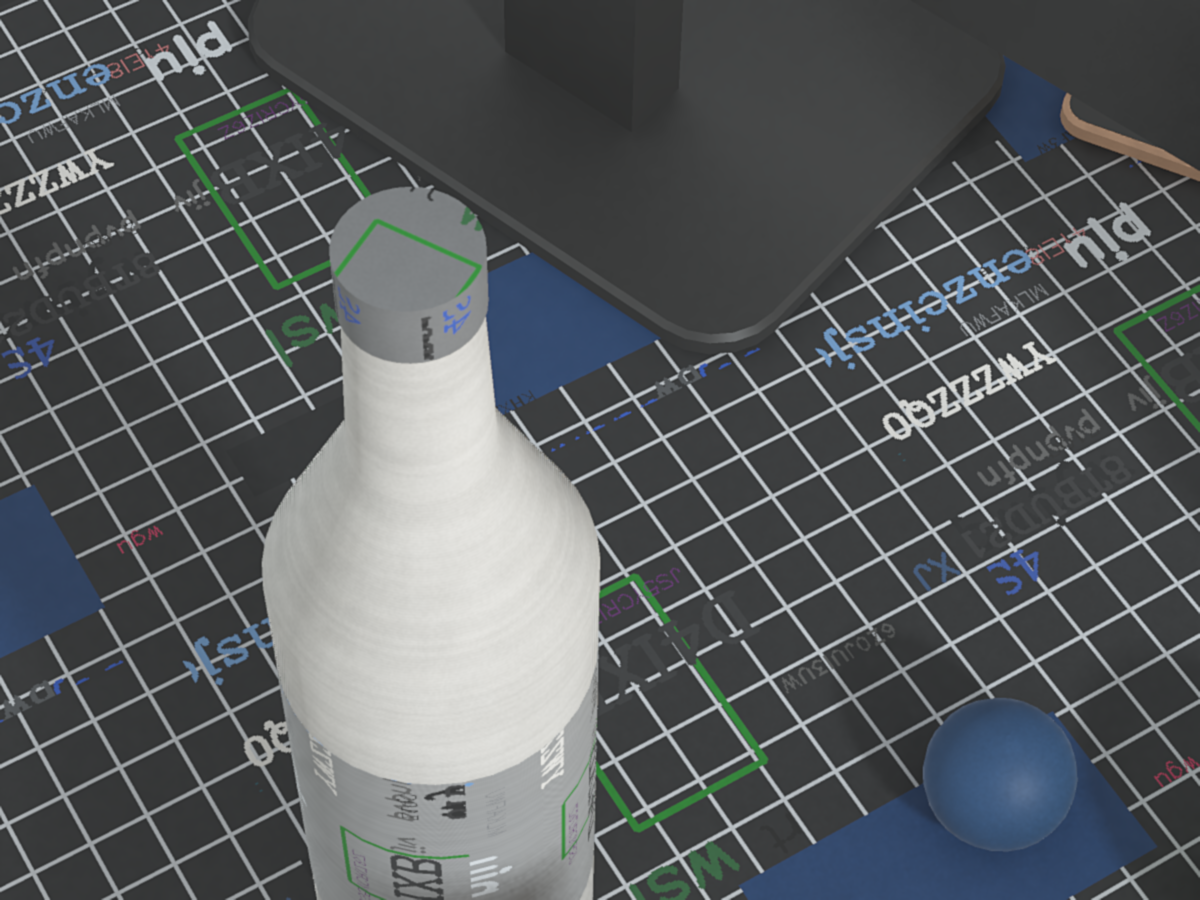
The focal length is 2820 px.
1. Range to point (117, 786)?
0.809 m.
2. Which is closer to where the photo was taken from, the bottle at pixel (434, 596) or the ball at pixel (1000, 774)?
The bottle.
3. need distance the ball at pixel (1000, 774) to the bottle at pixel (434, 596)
0.232 m.
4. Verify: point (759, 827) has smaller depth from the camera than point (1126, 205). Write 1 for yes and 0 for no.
1
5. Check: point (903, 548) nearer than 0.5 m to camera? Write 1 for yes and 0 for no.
0
